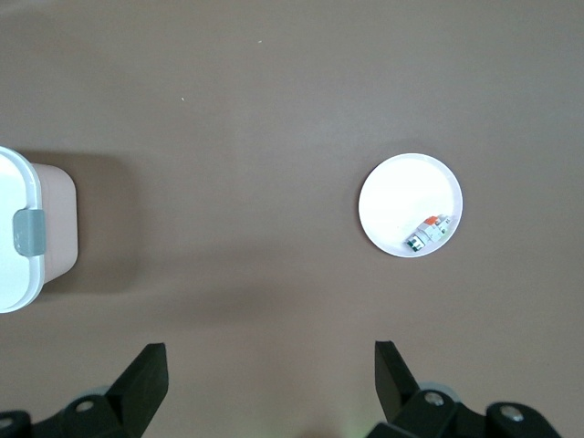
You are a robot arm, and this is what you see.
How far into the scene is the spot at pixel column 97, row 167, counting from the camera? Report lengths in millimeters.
Approximately 630 millimeters.
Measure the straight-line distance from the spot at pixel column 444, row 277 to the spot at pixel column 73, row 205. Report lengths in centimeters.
Looks like 67.9 centimeters.
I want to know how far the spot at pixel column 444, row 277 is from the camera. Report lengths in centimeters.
Somewhere near 65.4 centimeters.
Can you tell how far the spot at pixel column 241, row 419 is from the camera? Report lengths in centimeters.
Maybe 68.5 centimeters.
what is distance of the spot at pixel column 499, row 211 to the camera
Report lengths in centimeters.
About 64.1 centimeters from the camera.
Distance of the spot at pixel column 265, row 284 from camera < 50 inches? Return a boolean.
true
